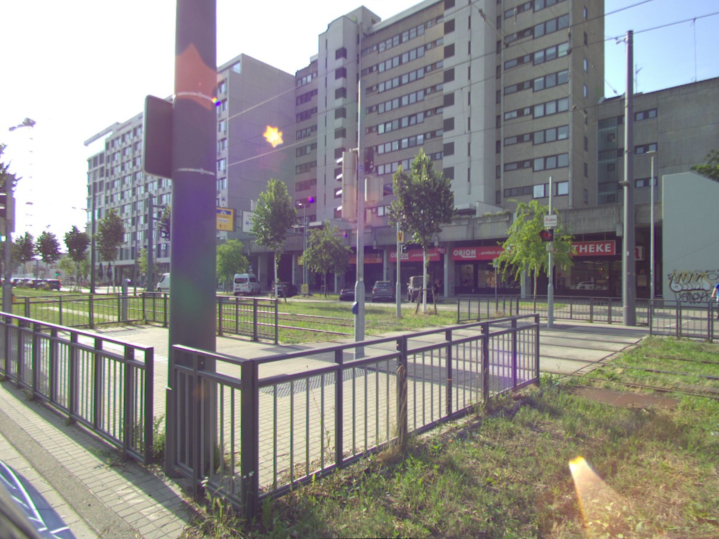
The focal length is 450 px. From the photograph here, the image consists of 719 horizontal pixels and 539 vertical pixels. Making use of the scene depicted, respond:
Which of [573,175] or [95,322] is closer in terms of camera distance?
[95,322]

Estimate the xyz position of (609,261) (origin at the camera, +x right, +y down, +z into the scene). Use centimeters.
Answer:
(2132, -65, 3729)

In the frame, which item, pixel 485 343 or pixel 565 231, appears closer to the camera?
pixel 485 343

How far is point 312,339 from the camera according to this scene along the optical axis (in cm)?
1117

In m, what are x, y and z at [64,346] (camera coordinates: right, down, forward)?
(-6.29, 1.58, 9.87)

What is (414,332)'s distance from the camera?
1213cm

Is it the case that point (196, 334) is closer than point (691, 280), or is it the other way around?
point (196, 334)

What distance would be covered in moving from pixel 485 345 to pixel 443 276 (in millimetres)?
30634

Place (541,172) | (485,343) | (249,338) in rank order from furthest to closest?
(541,172) > (249,338) > (485,343)

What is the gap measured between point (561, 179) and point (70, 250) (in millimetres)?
48654

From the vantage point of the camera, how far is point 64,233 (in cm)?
4454

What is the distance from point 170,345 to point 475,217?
38643mm

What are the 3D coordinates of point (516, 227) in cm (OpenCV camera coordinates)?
(996, -258, 2800)

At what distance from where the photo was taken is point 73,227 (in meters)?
44.7

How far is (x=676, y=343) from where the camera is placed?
9.75m

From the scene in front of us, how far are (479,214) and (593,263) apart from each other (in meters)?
11.5

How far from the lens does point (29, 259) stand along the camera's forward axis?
5871cm

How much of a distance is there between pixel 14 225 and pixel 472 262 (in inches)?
1538

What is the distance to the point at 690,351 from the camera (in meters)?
8.86

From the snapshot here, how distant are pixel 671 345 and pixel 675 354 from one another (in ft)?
4.50

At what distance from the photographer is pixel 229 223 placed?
37.7 m

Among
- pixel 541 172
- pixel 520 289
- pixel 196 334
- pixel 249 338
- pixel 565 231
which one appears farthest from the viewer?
pixel 541 172

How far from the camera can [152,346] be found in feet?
31.3
